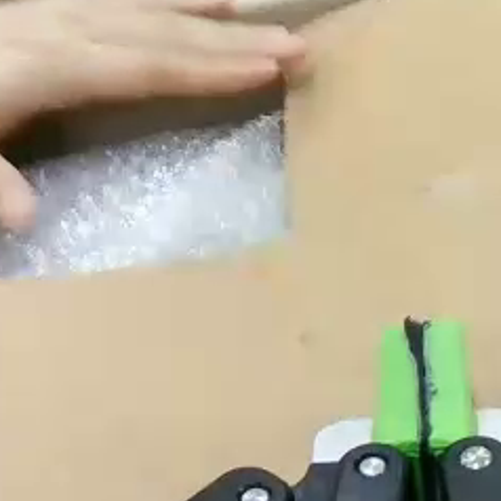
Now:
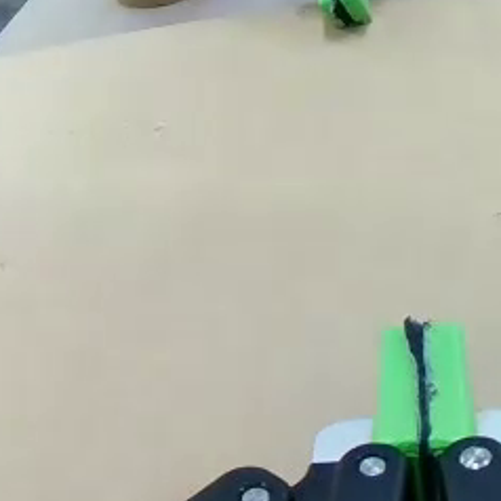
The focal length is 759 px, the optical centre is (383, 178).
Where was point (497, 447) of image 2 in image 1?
on the gripper
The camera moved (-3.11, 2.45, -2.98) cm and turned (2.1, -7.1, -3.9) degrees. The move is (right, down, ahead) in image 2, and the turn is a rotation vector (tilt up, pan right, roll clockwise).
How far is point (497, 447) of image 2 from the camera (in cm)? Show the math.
Same point in image 1: it moves with the camera, so can't triangulate
Estimated depth ≈ 10.4 cm
